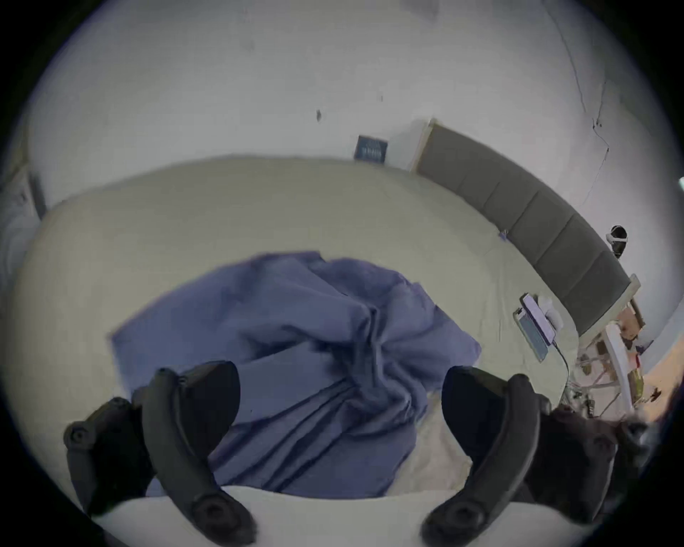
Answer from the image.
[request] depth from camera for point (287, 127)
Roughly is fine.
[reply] Roughly 0.67 m.
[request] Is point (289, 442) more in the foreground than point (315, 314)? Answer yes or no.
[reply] Yes.
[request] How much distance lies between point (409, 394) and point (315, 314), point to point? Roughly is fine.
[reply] Roughly 0.14 m.
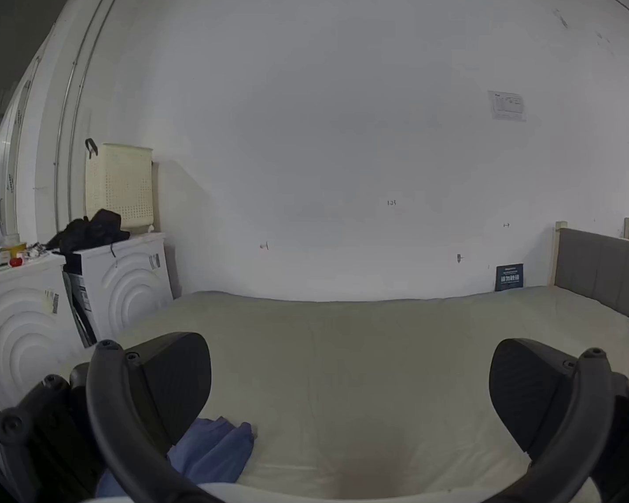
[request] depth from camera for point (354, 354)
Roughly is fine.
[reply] Roughly 0.73 m.
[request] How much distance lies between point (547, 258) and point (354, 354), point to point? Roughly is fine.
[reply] Roughly 1.18 m.
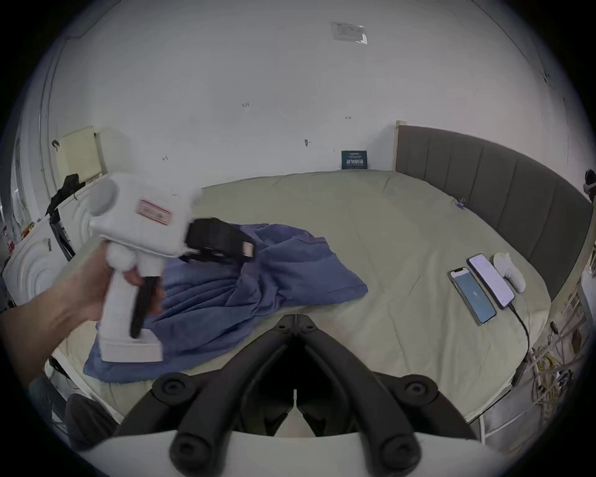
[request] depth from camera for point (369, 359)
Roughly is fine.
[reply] Roughly 0.19 m.
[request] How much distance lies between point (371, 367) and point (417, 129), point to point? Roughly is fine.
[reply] Roughly 1.02 m.
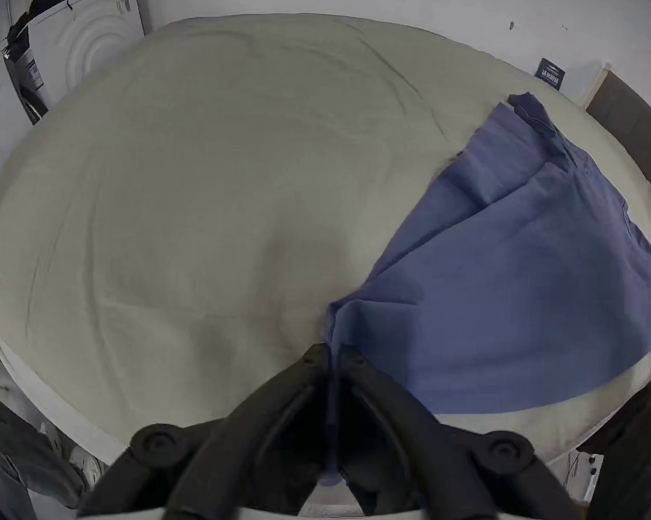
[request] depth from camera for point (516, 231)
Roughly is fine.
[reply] Roughly 0.15 m.
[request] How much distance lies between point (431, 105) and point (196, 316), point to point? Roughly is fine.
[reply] Roughly 0.31 m.
